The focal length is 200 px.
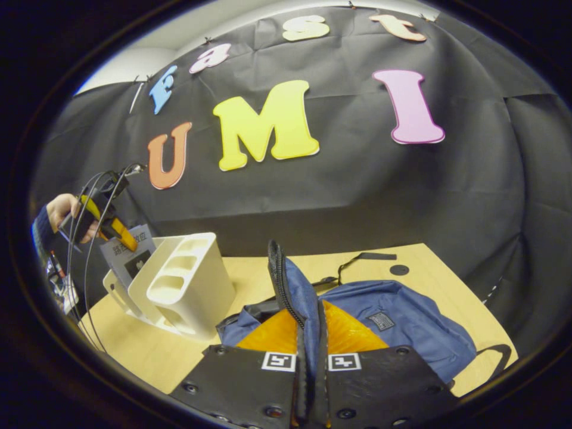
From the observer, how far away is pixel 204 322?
29.6 cm

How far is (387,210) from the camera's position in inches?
21.21

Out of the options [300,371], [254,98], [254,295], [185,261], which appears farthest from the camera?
[254,98]

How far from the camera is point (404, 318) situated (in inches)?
9.93

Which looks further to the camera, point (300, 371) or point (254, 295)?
point (254, 295)

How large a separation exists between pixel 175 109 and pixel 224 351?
39.31 inches

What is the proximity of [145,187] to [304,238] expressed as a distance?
33.59 inches

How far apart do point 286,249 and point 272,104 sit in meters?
0.562

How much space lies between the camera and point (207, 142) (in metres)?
0.657

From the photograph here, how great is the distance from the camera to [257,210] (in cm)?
65.3

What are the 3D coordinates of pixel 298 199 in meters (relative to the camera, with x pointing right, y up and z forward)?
(0.037, 0.055, 0.603)

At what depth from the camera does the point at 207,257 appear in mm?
370

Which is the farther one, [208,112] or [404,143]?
[208,112]

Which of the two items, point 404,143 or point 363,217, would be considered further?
point 363,217

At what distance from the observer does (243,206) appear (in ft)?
2.186

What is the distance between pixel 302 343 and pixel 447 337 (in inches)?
11.60

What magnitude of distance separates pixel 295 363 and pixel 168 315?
363 mm

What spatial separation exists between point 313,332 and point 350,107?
1.987ft

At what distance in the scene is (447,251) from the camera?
0.495m

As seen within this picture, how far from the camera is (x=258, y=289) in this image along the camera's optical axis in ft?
1.603

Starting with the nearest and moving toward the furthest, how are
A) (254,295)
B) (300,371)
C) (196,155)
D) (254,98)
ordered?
1. (300,371)
2. (254,295)
3. (254,98)
4. (196,155)

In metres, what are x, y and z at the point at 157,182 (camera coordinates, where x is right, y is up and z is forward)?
(-0.616, 0.187, 0.776)

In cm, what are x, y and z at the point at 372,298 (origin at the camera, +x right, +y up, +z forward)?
(17.3, -19.3, 33.6)
